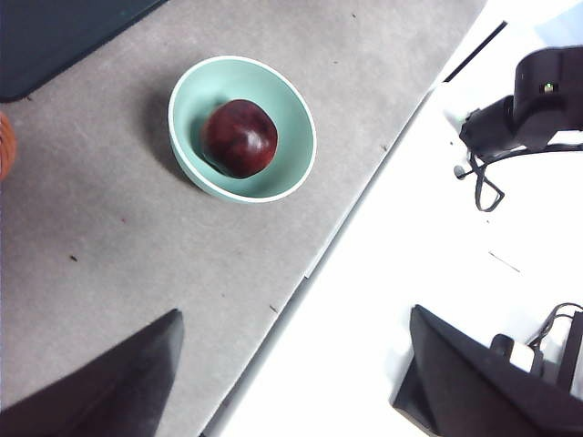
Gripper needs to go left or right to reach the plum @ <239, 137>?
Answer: left
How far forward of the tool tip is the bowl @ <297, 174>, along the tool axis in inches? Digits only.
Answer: 9.1
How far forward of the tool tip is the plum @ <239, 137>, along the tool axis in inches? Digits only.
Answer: 8.3
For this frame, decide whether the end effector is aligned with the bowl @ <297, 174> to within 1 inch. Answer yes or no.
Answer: yes
